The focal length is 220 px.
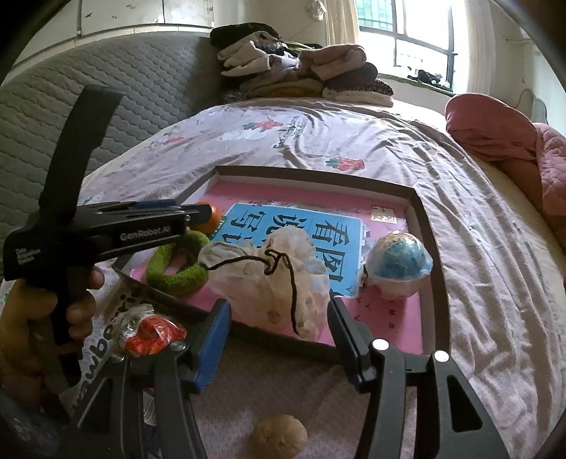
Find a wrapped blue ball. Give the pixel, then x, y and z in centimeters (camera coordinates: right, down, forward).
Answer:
(400, 263), at (8.0, 1.1, 13.0)

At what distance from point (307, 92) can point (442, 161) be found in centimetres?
90.4

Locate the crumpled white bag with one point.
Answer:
[272, 279]

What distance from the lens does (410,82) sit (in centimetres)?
166.1

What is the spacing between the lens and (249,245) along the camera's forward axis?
16.2cm

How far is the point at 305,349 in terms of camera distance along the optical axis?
0.127 m

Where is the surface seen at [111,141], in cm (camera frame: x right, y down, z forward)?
(-62.3, -38.9, 54.6)

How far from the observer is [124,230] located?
0.303ft

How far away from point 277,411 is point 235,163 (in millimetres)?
382

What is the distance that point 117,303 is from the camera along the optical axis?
0.179m

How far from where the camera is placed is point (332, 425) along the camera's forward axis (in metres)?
0.104

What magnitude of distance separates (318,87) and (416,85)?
1.916 meters

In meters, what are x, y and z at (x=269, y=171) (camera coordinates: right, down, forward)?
(-0.017, -0.110, 0.305)

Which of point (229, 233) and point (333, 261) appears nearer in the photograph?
point (333, 261)

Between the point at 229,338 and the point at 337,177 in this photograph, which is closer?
the point at 229,338

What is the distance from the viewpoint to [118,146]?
57.9cm

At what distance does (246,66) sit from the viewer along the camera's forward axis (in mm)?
885

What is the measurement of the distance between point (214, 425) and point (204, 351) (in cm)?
8.9

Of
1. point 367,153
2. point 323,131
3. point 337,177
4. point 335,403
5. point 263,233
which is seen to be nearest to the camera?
point 335,403
